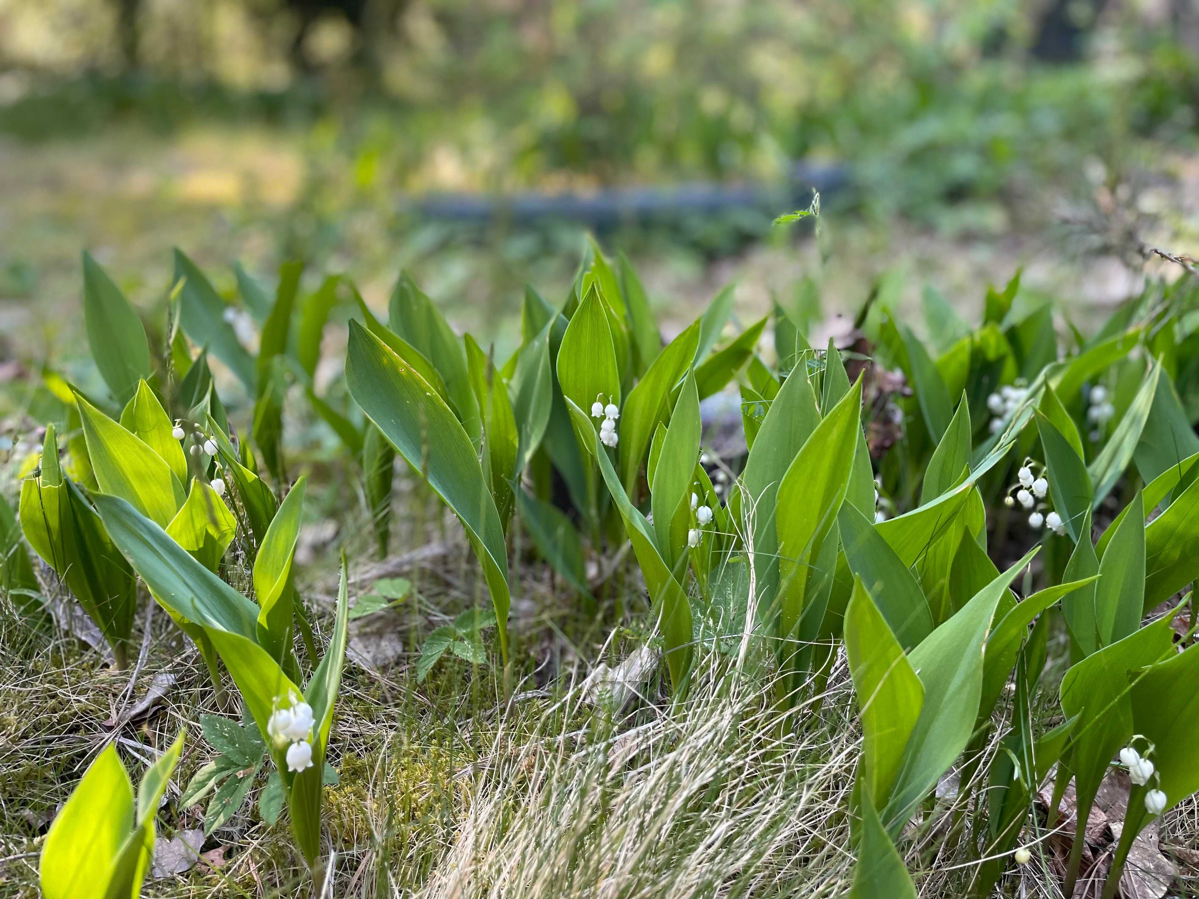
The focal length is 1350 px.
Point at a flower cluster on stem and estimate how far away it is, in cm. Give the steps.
Pixel: (293, 732)
Edges: (290, 698), (299, 771)
Span in pixels = √((299 - 290)² + (771 - 698)²) = 74 px
Physical span ≈ 2.6 cm
Depth = focal length · physical span / span in pixels = 1350 · 2.6 / 74 = 47.4 cm
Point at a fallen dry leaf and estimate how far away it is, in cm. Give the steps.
Pixel: (620, 680)
Edges: (584, 700), (657, 656)
Span in pixels = √((657 - 584)² + (700 - 656)²) = 85 px
Physical span ≈ 3.8 cm
Depth = focal length · physical span / span in pixels = 1350 · 3.8 / 85 = 60.4 cm
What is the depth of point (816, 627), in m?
0.57
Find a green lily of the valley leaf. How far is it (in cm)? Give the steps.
Pixel: (432, 452)
Edges: (353, 323), (506, 658)
Span in pixels = √((506 - 353)² + (658 - 323)²) = 368 px
Physical span ≈ 16.0 cm
Depth = focal length · physical span / span in pixels = 1350 · 16.0 / 368 = 58.7 cm
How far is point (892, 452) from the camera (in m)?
0.77
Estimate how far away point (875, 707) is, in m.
0.49
